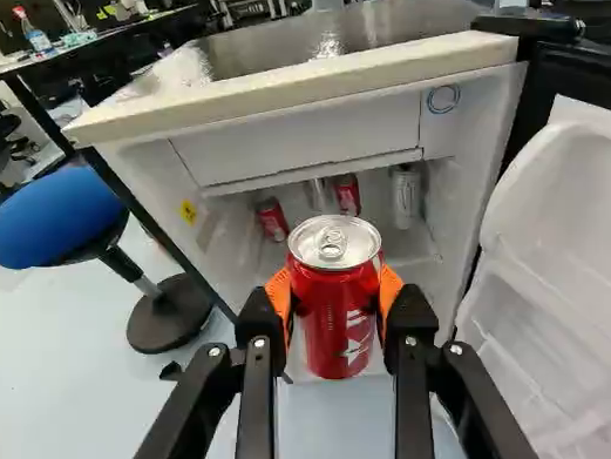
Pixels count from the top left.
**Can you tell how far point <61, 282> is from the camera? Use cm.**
147 cm

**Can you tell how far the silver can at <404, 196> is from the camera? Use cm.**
57 cm

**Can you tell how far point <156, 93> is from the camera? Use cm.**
32 cm

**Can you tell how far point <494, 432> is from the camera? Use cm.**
8 cm

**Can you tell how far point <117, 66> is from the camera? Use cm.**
174 cm

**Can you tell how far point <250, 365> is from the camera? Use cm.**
12 cm

